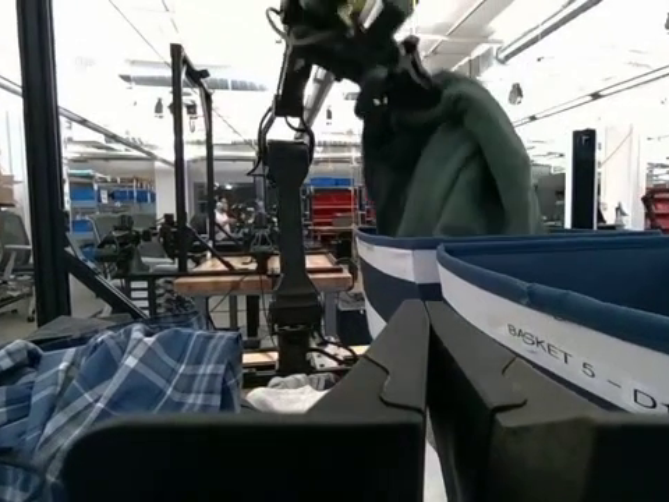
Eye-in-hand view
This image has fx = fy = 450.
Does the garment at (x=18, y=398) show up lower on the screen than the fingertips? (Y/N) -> Y
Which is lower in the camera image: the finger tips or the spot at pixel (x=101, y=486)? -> the spot at pixel (x=101, y=486)
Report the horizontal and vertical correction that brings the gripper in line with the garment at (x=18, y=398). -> left: 22.1 cm; down: 12.0 cm
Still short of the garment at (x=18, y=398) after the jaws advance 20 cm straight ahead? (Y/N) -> N
